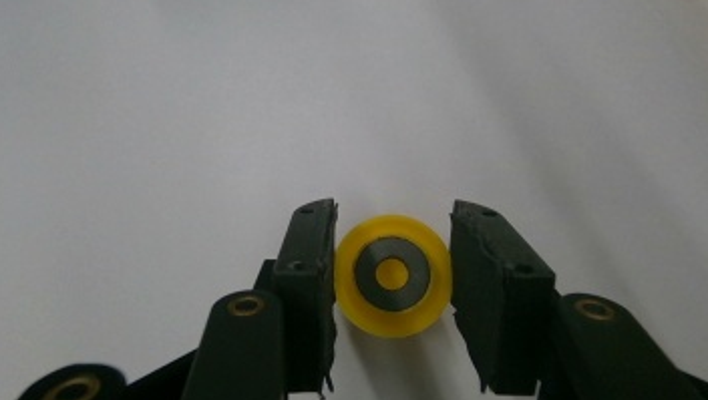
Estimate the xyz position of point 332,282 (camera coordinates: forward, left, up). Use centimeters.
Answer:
(8.6, 0.4, -1.6)

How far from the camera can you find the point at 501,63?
15.6 cm

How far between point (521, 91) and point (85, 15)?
17.1cm

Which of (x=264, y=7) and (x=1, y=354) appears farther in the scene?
(x=264, y=7)

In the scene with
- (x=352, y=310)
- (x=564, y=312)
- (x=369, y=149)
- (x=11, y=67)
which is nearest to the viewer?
(x=564, y=312)

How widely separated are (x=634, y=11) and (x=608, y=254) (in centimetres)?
9.9

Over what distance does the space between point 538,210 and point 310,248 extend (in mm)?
84

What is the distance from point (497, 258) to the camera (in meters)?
0.073

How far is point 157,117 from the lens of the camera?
152mm

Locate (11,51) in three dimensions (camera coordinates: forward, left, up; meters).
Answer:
(0.167, 0.133, 0.058)

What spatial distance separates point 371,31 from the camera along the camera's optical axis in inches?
6.47

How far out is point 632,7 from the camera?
165 millimetres

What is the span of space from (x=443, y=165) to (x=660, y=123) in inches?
2.91

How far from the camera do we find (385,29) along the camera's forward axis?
164mm

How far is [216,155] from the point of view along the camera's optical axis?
14.5 cm

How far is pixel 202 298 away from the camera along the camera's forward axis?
12.6 centimetres

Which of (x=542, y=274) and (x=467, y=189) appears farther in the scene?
(x=467, y=189)

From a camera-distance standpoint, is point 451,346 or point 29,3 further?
point 29,3

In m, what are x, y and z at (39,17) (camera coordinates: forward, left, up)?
(0.174, 0.127, 0.074)

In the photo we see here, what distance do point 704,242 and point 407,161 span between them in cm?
9.0

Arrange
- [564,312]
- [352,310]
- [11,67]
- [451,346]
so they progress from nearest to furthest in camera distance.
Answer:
1. [564,312]
2. [352,310]
3. [451,346]
4. [11,67]

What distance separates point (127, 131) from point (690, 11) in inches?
8.24

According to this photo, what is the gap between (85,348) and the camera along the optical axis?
4.76 inches
